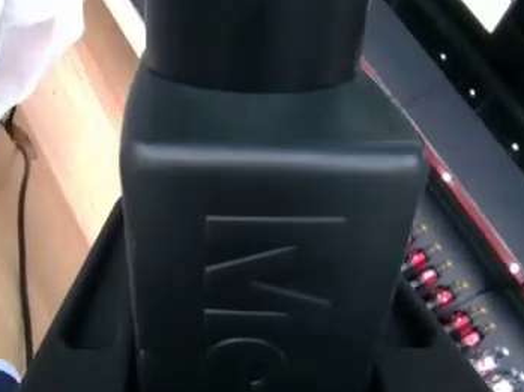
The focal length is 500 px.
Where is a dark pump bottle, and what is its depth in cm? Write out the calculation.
Location: (275, 167)
Edges: (123, 200), (416, 200)
Size in the image = 416 − 123 = 293 px
True size ≈ 3.3 cm
Distance = focal length × true size / size in the image = 500 × 3.3 / 293 = 5.6 cm
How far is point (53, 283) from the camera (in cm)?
39.2
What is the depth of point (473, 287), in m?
1.816
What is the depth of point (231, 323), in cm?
6.4
